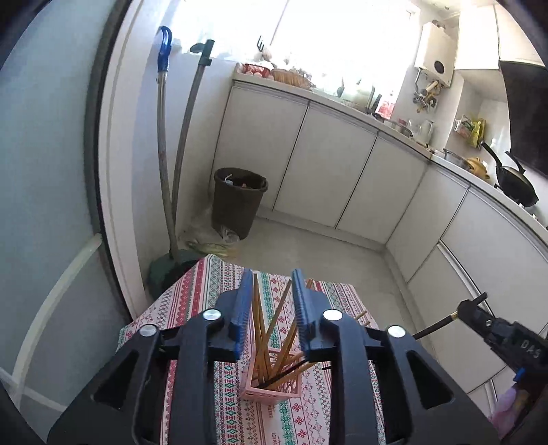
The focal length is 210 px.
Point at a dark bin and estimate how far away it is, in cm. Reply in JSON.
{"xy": [236, 203], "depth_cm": 90.2}
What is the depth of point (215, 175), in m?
0.913
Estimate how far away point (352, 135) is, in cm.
97.2
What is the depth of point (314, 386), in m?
0.306
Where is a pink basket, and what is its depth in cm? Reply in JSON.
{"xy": [261, 394], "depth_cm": 22.9}
